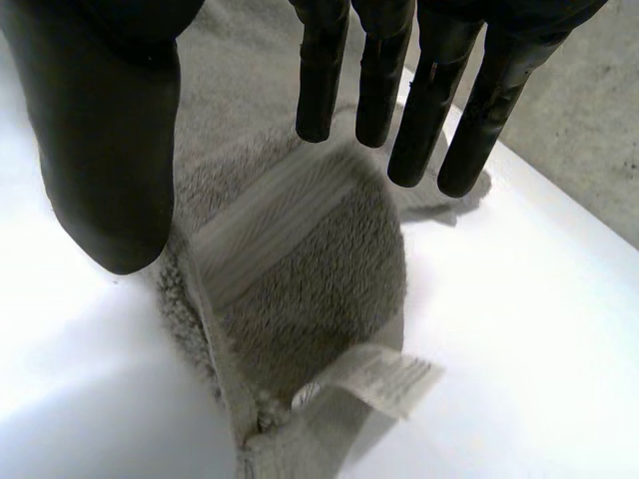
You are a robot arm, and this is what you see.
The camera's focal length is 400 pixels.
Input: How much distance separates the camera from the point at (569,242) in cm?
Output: Approx. 43.8cm
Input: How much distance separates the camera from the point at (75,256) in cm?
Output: Approx. 24.2cm
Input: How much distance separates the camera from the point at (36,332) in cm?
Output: Approx. 21.2cm
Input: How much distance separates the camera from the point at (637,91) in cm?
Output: Approx. 50.9cm
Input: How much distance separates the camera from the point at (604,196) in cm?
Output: Approx. 55.4cm
